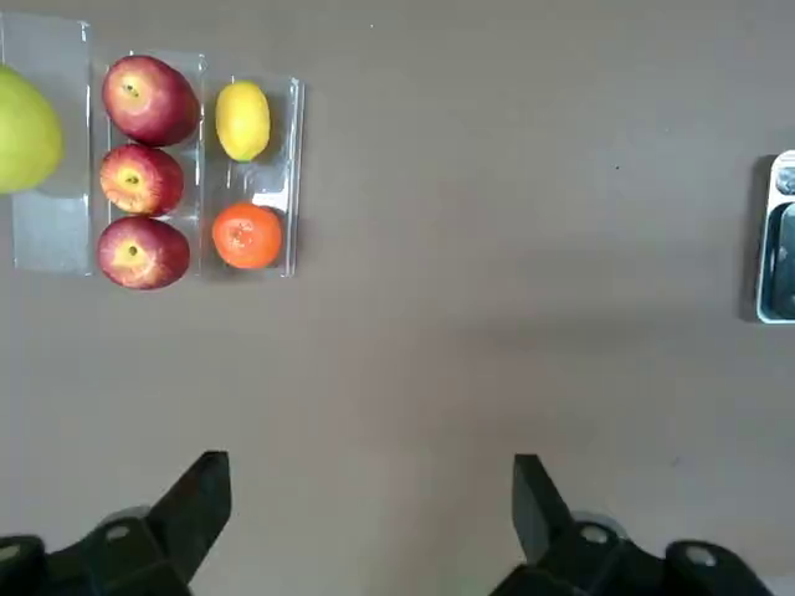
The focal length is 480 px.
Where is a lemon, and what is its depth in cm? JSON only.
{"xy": [242, 121], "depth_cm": 50.7}
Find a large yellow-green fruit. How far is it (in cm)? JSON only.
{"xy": [25, 130], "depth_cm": 38.9}
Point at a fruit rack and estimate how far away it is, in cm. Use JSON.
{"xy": [287, 174], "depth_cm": 58.2}
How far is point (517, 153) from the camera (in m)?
0.577
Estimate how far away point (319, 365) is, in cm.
62.6
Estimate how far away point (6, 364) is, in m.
0.631
